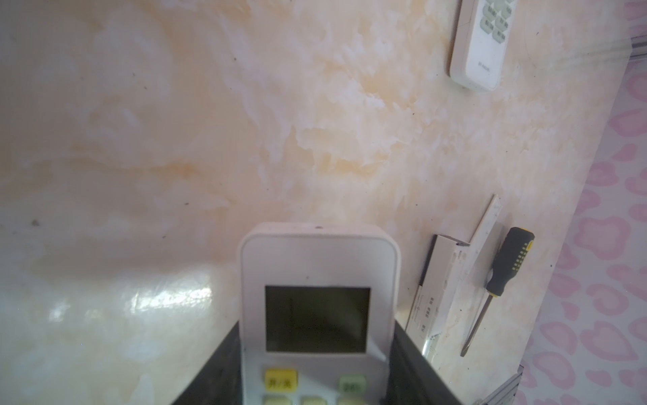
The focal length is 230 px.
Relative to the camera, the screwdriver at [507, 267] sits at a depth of 11.9 inches.
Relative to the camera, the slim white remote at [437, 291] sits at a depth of 8.4 inches.
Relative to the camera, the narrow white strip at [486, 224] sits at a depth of 10.9 inches.
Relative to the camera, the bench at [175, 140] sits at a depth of 3.9 inches.
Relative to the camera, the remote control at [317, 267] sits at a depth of 2.9 inches.
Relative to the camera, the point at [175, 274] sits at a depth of 4.4 inches.
